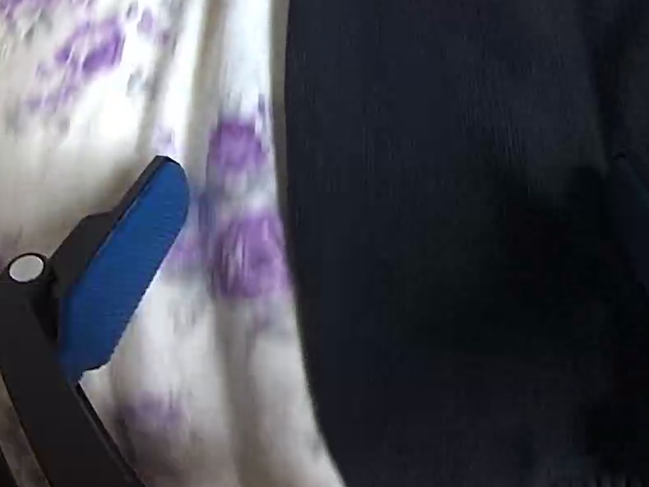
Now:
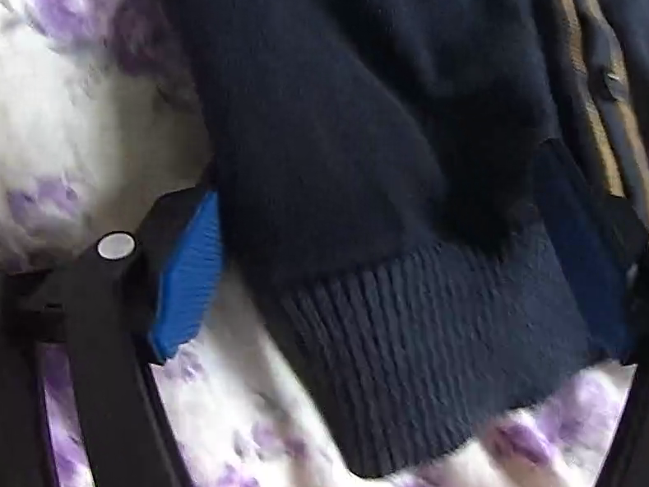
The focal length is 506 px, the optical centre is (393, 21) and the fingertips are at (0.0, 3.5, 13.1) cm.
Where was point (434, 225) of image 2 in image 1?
[590, 447]
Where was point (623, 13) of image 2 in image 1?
out of view
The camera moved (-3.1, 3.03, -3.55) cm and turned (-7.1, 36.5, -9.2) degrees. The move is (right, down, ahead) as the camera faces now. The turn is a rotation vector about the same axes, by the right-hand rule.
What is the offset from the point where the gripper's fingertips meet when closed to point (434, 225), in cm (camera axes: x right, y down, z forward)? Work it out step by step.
In image 1: (590, 447)
Lens distortion: too large to triangulate
Estimated depth ≈ 11.5 cm
Right of the camera ≈ 1.0 cm
Down from the camera ≈ 4.9 cm
Offset = (right, down, depth) - fingertips = (1.0, 4.9, 11.5) - (0.0, 3.5, 13.1) = (1.0, 1.4, -1.6) cm
If I closed now, would that point be between the fingertips? yes
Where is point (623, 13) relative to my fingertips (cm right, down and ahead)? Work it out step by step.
In image 1: out of view, so can't triangulate
Estimated depth ≈ 20.8 cm
Right of the camera ≈ 10.2 cm
Down from the camera ≈ -0.4 cm
Offset = (right, down, depth) - fingertips = (10.2, -0.4, 20.8) - (0.0, 3.5, 13.1) = (10.2, -3.9, 7.7) cm
If I closed now, would that point be between the fingertips? no
